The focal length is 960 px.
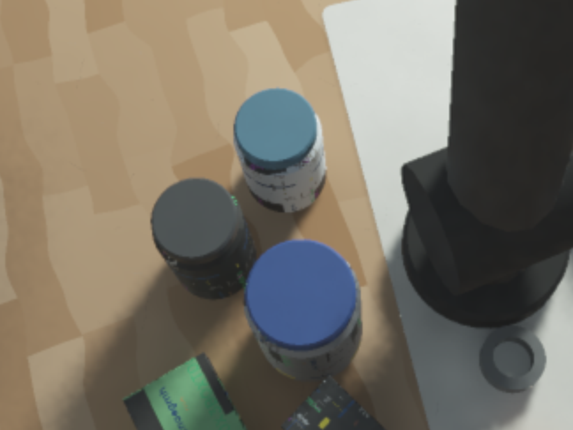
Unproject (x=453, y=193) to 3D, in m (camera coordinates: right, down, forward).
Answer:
(0.114, -0.015, 0.654)

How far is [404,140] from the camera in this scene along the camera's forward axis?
33.70 inches

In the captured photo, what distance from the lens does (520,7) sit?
0.433m

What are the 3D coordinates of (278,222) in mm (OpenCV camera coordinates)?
(-7, 6, 842)

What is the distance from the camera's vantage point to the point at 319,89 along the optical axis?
881 mm

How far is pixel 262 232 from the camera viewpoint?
2.756ft

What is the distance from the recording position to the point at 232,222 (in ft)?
2.370

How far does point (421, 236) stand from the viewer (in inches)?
29.13

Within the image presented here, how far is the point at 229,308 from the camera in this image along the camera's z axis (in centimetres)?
82.1

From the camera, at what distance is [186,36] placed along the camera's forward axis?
0.910 m

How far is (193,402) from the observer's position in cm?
76.7
